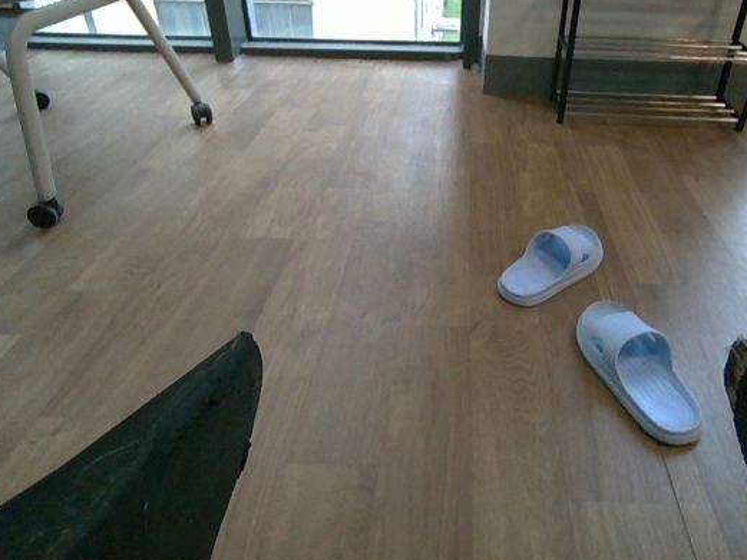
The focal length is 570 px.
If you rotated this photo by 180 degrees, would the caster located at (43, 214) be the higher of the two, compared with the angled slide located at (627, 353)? no
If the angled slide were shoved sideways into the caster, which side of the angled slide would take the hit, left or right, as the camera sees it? left
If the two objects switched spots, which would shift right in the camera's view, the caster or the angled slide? the caster
